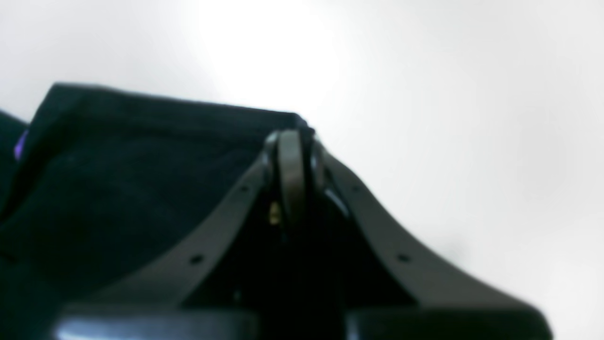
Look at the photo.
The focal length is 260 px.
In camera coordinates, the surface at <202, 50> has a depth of 164 mm.
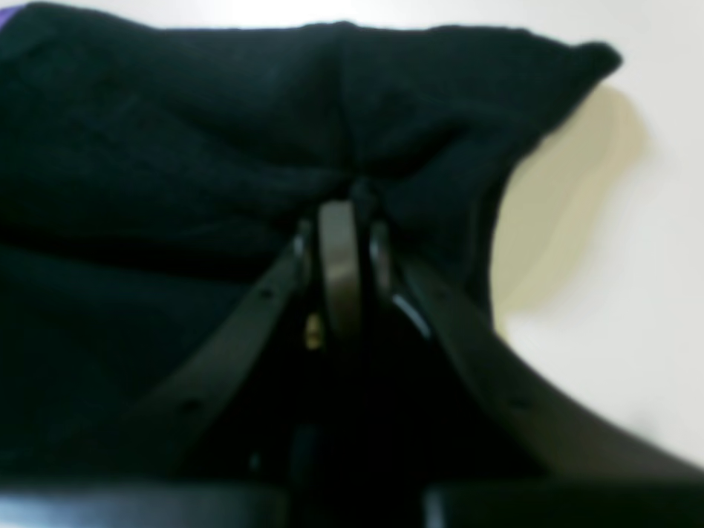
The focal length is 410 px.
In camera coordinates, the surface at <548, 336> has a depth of 121 mm.
